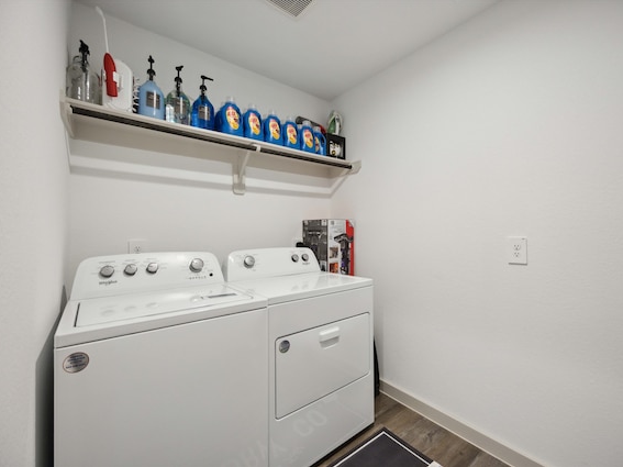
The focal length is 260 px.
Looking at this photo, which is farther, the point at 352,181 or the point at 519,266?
the point at 352,181

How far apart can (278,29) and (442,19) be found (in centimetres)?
94

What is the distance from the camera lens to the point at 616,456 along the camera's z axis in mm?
983

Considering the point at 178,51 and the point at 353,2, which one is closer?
the point at 353,2

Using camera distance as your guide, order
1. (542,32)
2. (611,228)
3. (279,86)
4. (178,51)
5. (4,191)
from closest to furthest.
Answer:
(4,191) → (611,228) → (542,32) → (178,51) → (279,86)

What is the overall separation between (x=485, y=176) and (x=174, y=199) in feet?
6.02

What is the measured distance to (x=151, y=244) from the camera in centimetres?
162

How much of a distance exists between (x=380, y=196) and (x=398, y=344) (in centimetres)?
107

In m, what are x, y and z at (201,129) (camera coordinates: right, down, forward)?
(-0.61, -0.59, 1.54)

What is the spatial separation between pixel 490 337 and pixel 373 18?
187cm

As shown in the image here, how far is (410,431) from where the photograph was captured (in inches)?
59.9

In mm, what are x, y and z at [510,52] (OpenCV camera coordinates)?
(1018, -923, 1285)

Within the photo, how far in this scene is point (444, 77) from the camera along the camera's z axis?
5.14ft

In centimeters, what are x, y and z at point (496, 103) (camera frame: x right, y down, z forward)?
(98, -69, 134)

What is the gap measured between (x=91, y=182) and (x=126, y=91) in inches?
20.6

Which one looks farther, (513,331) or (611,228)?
(513,331)

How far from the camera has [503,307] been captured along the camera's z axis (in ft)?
4.30

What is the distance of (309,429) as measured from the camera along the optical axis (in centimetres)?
128

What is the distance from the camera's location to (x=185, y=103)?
1.59m

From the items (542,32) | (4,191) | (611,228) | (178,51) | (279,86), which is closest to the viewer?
(4,191)

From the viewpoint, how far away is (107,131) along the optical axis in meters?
1.53

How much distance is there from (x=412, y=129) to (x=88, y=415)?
6.73 ft

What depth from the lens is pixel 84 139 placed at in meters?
1.47
